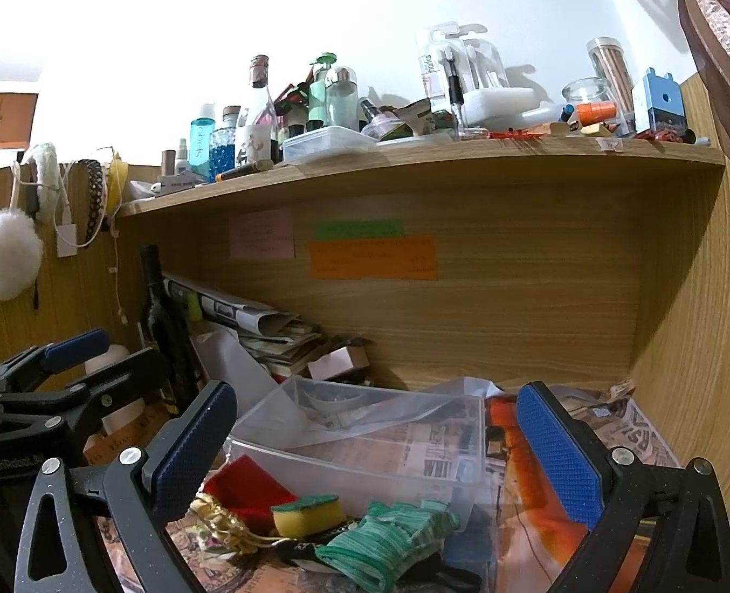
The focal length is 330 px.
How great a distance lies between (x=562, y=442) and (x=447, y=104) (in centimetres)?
42.6

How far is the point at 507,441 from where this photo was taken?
37.9 centimetres

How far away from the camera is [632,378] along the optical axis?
0.372 meters

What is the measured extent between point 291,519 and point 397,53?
62.3 cm

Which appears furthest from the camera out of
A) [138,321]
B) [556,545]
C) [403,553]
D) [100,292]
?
[138,321]

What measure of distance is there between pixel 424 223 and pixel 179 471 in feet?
1.468

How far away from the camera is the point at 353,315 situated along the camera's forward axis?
0.541 m

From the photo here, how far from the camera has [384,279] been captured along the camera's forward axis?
0.509m

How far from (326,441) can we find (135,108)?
981 millimetres

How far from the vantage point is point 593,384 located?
0.416 metres

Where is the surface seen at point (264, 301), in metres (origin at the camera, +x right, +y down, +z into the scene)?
(-0.187, 0.009, 0.599)

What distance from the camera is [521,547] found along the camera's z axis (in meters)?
0.210

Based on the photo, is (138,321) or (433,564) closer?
(433,564)

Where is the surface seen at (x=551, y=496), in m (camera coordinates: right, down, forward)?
(0.196, 0.215, 0.266)

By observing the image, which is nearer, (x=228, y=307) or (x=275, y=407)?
(x=275, y=407)

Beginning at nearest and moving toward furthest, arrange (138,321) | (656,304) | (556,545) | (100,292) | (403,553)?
(403,553) → (556,545) → (656,304) → (100,292) → (138,321)

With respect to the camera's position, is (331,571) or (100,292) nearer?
(331,571)

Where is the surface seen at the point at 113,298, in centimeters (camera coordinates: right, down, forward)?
(-40.7, 0.5, 42.5)

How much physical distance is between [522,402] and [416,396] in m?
0.309

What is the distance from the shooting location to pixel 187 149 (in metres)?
0.437

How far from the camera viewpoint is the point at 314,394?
1.505 feet

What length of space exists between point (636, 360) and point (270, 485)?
0.505 m

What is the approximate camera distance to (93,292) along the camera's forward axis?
0.393 m
